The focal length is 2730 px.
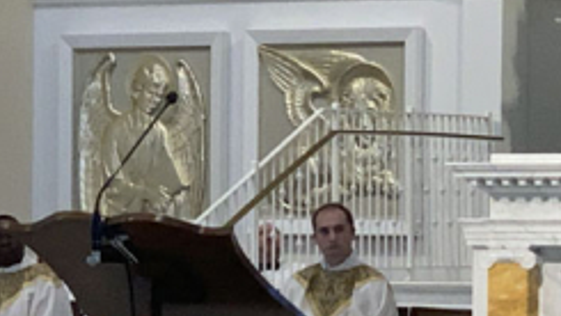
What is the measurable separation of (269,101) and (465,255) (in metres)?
2.42

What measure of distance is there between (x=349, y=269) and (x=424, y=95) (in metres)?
5.17

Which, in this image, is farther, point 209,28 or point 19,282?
point 209,28

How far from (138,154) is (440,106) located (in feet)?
7.38

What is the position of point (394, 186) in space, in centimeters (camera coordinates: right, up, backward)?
(66, -17, -1585)

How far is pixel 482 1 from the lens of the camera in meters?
16.5

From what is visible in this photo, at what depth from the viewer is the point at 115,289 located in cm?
554

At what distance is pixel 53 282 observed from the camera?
477 inches

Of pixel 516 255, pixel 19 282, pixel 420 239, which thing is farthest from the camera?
pixel 420 239

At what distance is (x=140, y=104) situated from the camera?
57.7ft

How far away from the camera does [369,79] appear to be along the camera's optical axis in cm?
1697

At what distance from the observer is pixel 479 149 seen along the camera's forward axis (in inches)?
639

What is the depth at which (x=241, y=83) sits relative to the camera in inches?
681

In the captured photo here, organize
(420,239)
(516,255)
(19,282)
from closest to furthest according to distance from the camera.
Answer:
(516,255) < (19,282) < (420,239)

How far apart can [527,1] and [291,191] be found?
2151mm

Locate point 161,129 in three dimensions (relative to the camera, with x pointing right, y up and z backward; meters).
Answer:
(-0.77, 0.18, -17.76)

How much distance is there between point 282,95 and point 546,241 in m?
10.8

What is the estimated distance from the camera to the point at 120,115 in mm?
17691

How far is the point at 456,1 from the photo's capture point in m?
16.6

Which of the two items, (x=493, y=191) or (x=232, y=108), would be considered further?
(x=232, y=108)

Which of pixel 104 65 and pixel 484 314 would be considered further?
pixel 104 65

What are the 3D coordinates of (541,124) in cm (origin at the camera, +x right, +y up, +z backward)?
(161, 20, -1678)

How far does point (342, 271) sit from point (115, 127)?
6209 millimetres
